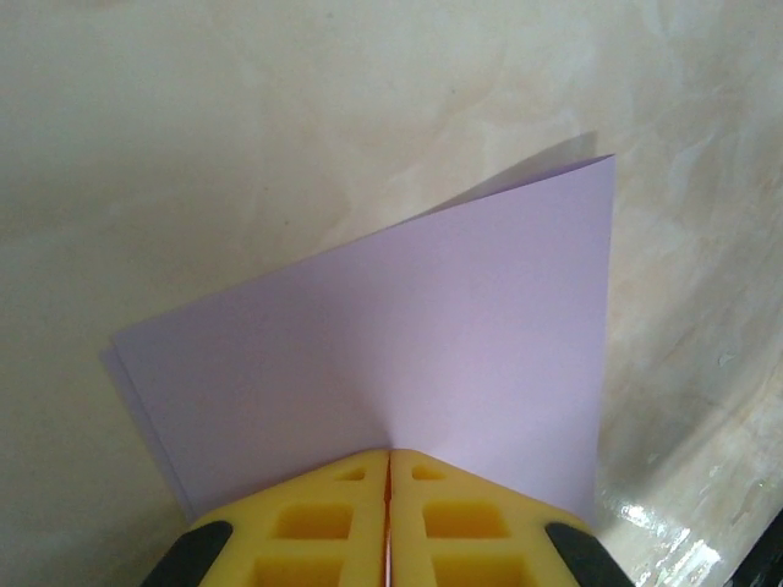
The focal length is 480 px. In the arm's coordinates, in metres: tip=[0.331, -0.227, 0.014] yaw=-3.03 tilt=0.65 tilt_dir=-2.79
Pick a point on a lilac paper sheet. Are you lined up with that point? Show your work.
Lilac paper sheet: at (442, 335)
Going straight down, the gripper lands at: (385, 471)
Offset right in the image ≈ 0.012 m
Offset up in the image ≈ 0.027 m
Image right, in the arm's axes = (cos(yaw), sin(yaw)) = (cos(-3.03), sin(-3.03)) = (-0.994, -0.111)
Image up, in the arm's axes = (-sin(yaw), cos(yaw)) = (0.111, -0.994)
Move = offset right · image right + offset up · image up = 0.012 · (-0.994, -0.111) + 0.027 · (0.111, -0.994) = (-0.009, -0.028) m
Goal = tip + move = (0.331, -0.227) + (-0.009, -0.028) = (0.322, -0.255) m
Distance to move = √((-0.009)² + (-0.028)²) = 0.029 m
Lined up (within 0.02 m)? 0.029 ≥ 0.02, so no
